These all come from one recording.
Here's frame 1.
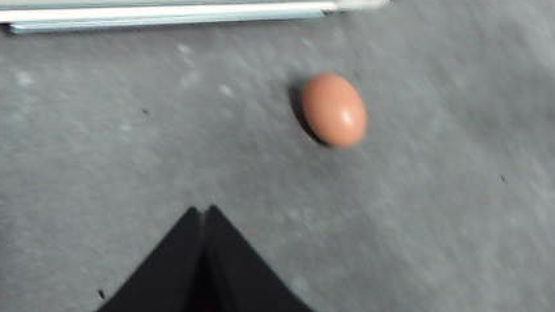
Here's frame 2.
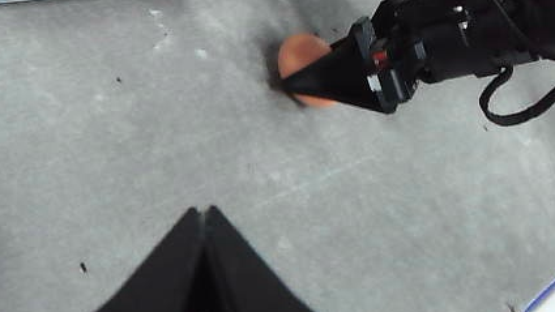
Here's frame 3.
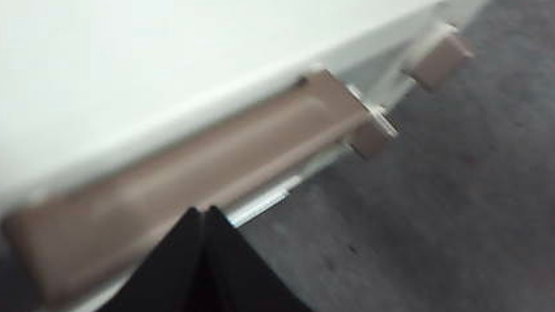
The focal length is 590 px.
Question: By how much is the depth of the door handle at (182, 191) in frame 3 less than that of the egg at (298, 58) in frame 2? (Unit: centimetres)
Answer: 25.9 cm

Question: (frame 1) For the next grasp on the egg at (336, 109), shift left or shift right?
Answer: Right

